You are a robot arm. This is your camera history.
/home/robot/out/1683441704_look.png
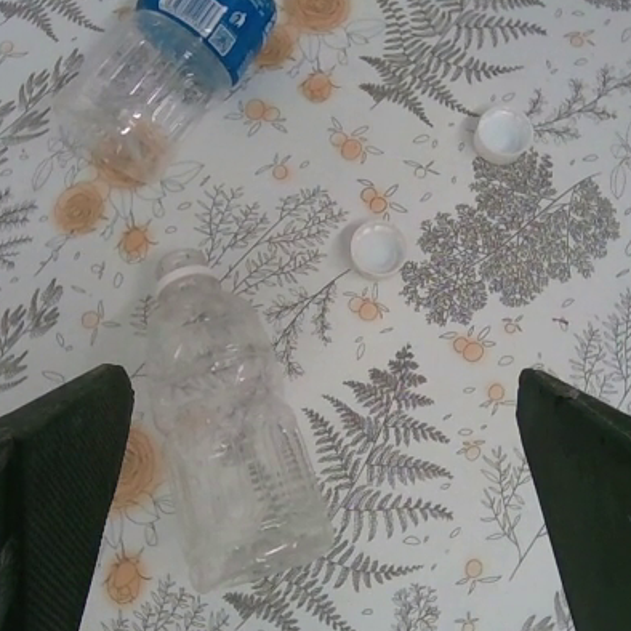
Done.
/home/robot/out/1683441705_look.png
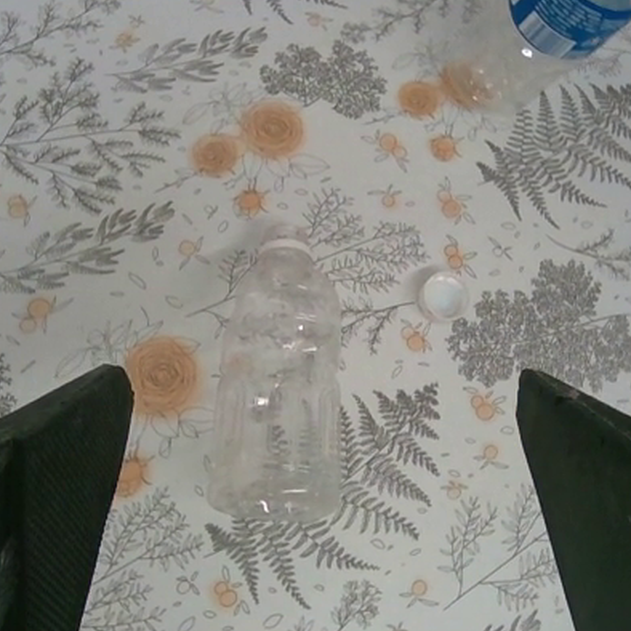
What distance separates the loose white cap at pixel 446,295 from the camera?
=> Maybe 39.2 cm.
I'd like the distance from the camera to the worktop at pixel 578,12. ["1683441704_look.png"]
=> The worktop at pixel 578,12 sits about 38.4 cm away.
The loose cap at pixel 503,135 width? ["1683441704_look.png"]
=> Best guess: 3.3 cm.
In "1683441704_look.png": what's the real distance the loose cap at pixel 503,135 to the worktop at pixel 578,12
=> 10.3 cm
